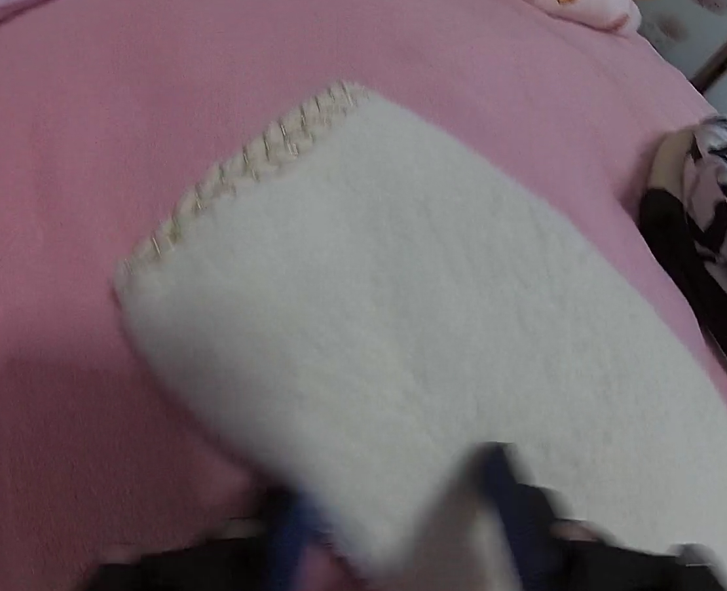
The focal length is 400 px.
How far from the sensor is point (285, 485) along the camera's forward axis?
8.9 centimetres

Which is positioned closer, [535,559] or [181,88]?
[535,559]

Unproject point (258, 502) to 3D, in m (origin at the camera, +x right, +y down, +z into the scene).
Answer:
(-0.026, 0.048, 0.084)

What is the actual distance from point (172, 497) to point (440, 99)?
0.20 m

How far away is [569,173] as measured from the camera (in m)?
0.19

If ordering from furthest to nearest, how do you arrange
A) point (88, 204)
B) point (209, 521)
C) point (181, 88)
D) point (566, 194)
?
1. point (566, 194)
2. point (181, 88)
3. point (88, 204)
4. point (209, 521)

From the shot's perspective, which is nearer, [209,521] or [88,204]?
[209,521]

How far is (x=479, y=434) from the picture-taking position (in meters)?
0.10

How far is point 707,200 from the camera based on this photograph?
18.1 cm

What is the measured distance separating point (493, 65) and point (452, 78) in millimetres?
58

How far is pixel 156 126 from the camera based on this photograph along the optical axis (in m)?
0.13

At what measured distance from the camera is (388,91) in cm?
17.2

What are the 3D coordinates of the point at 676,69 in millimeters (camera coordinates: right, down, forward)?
(877, -720, 781)

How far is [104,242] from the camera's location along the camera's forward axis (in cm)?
10.5

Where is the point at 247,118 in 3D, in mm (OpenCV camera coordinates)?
(-45, -69, 141)

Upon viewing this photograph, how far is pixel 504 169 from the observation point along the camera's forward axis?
6.53 inches

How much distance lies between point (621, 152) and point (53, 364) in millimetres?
333

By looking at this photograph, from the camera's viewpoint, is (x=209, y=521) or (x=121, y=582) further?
(x=209, y=521)

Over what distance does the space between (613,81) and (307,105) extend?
0.41 meters

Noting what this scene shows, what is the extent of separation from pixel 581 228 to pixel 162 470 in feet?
0.61

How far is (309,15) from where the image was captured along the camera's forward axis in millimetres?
196

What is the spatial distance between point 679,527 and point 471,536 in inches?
4.00

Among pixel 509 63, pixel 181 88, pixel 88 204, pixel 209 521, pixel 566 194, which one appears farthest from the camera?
pixel 509 63
